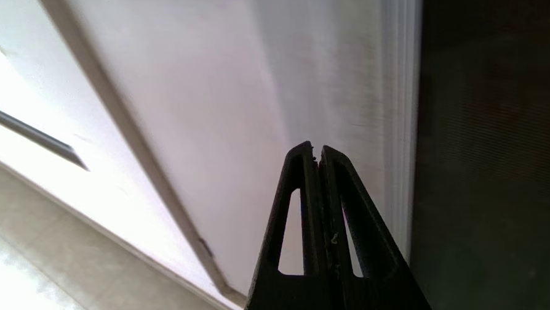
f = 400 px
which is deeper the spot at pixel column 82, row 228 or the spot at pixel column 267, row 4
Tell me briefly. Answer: That's the spot at pixel column 82, row 228.
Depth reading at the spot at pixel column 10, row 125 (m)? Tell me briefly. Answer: It's 1.81 meters away.
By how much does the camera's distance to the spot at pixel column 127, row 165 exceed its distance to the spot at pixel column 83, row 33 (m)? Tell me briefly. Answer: Approximately 0.26 meters.
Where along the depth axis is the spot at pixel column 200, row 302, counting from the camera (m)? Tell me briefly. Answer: Roughly 1.56 meters.
